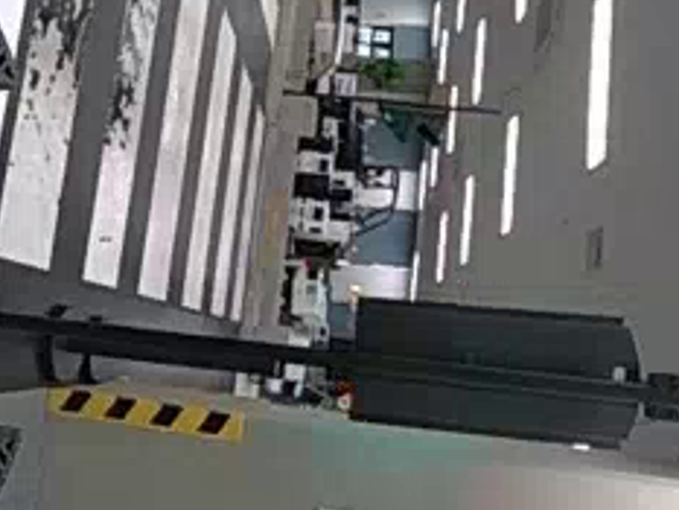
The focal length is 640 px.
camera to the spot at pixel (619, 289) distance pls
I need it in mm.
about 4017 mm
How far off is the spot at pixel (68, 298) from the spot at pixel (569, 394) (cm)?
about 188.7 cm
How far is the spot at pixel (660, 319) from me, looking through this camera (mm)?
about 3495 mm
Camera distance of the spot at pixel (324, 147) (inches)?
about 381.4 in
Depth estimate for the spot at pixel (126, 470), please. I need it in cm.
about 232.7 cm
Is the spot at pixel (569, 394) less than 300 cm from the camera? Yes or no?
yes
